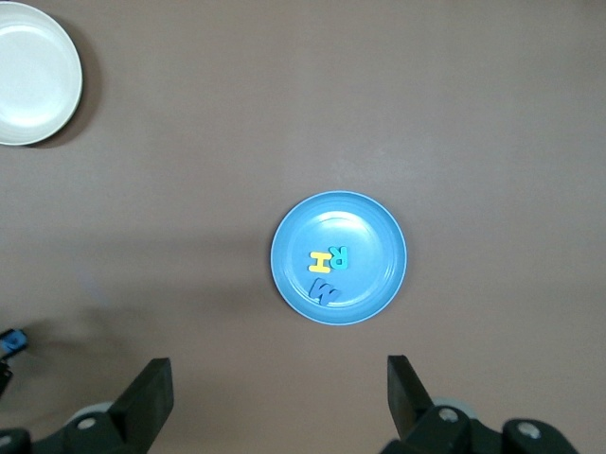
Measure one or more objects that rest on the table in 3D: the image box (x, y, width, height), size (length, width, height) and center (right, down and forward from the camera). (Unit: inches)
- blue plate: [271, 191, 136, 134], [7.6, 7.6, 0.7], [2.1, 1.8, 21.6] in

